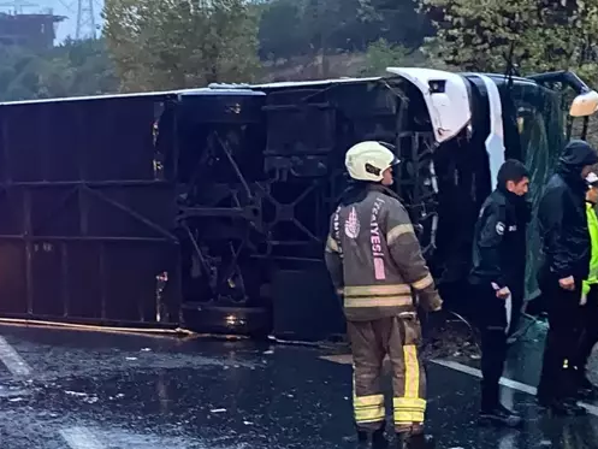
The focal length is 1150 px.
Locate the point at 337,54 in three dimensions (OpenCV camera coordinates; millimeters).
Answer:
(1253, -5523, 37356)

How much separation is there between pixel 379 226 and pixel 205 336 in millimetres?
4916

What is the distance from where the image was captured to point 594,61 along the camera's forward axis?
1281 centimetres

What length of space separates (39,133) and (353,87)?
3789 millimetres

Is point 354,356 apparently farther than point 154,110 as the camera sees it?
No

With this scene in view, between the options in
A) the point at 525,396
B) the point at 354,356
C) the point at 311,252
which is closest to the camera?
the point at 354,356

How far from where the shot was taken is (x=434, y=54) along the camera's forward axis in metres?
15.6

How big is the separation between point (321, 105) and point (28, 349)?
3499mm

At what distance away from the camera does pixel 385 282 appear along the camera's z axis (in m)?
6.24

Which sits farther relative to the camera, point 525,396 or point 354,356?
point 525,396

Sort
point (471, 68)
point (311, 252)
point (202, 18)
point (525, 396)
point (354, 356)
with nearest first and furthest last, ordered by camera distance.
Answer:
1. point (354, 356)
2. point (525, 396)
3. point (311, 252)
4. point (471, 68)
5. point (202, 18)

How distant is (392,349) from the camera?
629cm

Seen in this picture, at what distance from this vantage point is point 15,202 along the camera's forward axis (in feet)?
39.0

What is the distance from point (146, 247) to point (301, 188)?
75.2 inches

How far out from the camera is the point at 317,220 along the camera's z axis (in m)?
9.91

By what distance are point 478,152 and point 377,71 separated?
60.9 ft

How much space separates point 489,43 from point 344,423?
7.64 metres

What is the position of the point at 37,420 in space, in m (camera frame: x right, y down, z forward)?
(-1.73, 1.30, 7.54)

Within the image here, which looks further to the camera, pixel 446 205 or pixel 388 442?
pixel 446 205

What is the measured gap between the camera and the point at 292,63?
3929 centimetres

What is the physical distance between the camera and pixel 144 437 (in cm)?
710

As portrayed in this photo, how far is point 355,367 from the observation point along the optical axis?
641 cm

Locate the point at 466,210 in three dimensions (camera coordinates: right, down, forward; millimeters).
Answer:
(1363, -118, 9381)
